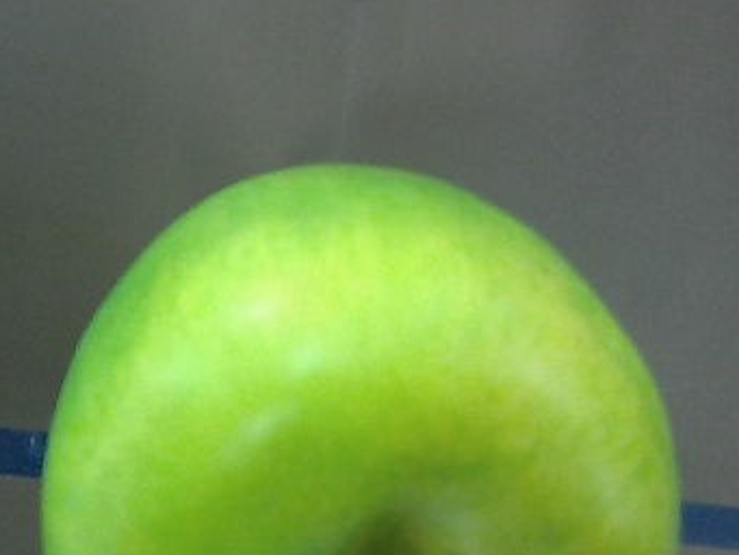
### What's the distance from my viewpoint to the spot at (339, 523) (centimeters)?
Approximately 12.3 centimeters

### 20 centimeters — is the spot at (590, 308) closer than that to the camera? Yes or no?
Yes

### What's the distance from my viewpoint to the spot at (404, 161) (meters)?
Approximately 0.194 meters

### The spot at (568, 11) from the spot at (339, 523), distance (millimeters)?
Approximately 115 millimeters

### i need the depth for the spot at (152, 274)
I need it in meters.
Approximately 0.132 meters

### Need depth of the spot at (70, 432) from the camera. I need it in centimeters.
Approximately 12.8 centimeters

